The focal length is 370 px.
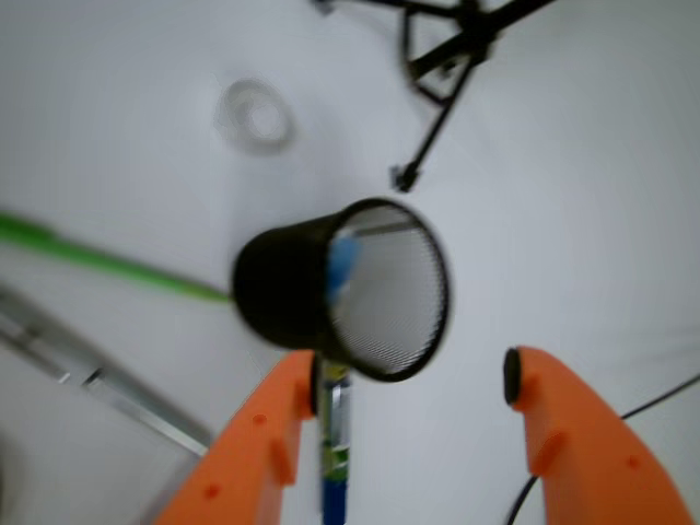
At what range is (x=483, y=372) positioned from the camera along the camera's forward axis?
40.4cm

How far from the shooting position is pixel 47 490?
0.555 ft

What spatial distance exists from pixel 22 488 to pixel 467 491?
0.361 meters

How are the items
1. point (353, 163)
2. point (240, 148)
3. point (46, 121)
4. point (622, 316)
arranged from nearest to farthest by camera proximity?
1. point (46, 121)
2. point (240, 148)
3. point (353, 163)
4. point (622, 316)

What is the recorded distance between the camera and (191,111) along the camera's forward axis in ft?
0.741

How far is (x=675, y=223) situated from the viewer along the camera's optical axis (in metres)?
0.397

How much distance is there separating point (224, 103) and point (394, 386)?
0.247m

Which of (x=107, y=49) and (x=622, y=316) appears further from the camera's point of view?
(x=622, y=316)

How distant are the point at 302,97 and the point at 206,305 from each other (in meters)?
0.168

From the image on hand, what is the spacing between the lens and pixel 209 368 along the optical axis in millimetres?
220

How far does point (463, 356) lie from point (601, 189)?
241 mm

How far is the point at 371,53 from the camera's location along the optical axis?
13.01 inches

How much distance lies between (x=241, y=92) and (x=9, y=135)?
0.119 m

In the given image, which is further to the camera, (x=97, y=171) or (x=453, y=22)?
(x=453, y=22)

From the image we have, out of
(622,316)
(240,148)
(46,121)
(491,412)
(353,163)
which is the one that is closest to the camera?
(46,121)

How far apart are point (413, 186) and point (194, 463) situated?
0.888ft

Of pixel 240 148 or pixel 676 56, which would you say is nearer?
pixel 240 148

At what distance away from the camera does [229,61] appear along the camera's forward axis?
0.803 ft

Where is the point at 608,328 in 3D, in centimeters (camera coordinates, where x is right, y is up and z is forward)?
(34.6, -8.4, 52.5)

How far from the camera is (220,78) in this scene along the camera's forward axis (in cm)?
23.9

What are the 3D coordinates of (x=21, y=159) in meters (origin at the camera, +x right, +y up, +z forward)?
(-0.160, 0.052, 0.173)

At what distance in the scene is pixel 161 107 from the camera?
215mm

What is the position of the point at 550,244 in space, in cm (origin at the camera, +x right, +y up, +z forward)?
(24.4, 3.2, 48.5)
